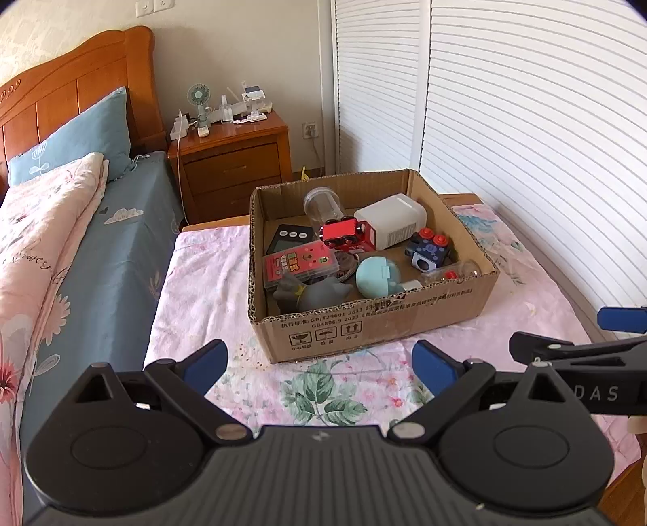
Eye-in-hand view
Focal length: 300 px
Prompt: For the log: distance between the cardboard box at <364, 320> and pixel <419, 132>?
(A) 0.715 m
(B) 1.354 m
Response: A

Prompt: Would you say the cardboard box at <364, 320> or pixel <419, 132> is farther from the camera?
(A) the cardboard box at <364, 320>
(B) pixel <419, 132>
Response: B

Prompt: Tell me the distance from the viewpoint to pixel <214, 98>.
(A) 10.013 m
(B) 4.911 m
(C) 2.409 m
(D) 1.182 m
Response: D

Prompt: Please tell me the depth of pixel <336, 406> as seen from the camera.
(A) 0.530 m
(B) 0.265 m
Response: B

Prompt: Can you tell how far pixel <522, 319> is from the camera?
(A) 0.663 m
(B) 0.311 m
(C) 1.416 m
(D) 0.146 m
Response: B

